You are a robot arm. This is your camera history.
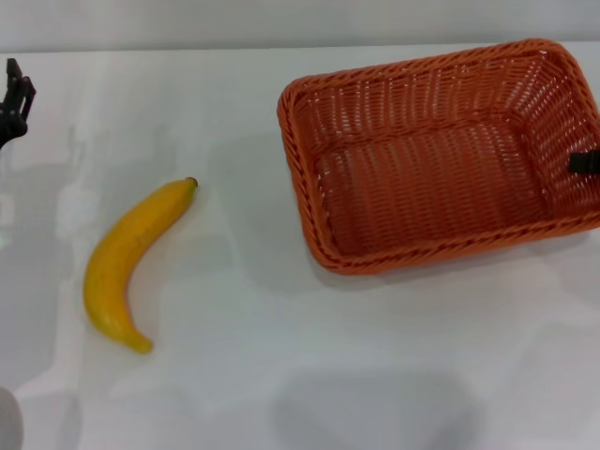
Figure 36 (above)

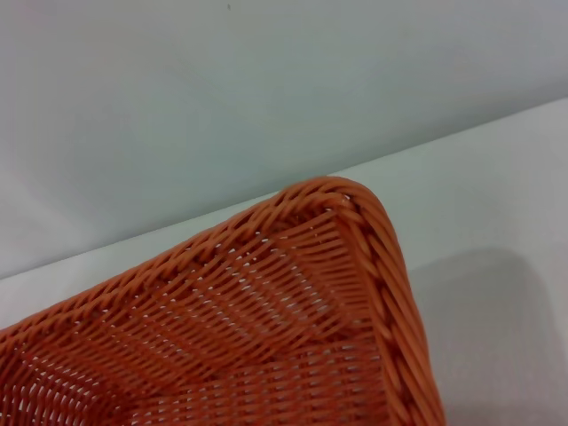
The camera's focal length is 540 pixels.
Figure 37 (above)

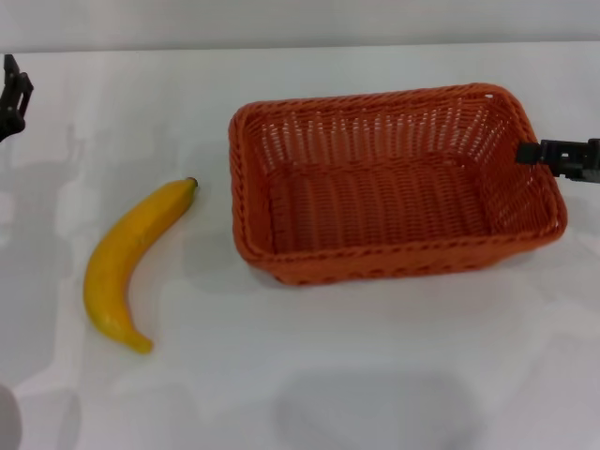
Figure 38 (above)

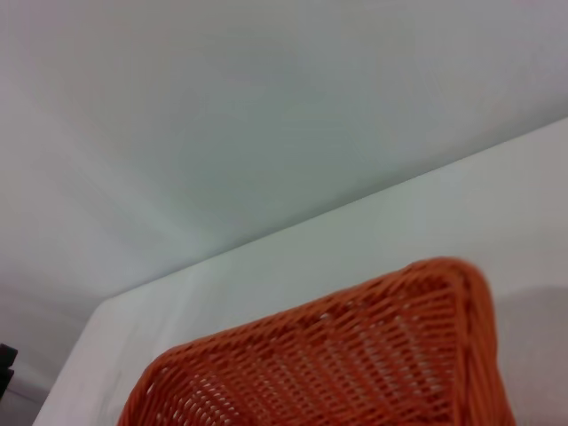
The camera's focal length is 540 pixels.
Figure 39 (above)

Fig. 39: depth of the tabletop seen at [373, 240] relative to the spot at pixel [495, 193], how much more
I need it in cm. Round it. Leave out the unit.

7

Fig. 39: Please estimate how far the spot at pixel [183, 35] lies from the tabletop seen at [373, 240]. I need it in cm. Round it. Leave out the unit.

24

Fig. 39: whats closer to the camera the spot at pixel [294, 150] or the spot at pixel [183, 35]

spot at pixel [183, 35]

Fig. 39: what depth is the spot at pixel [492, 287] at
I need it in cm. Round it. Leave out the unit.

36

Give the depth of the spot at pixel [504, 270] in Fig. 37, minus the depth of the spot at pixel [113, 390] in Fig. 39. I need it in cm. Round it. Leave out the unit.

-32

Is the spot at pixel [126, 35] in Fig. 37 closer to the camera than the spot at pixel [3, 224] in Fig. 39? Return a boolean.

true

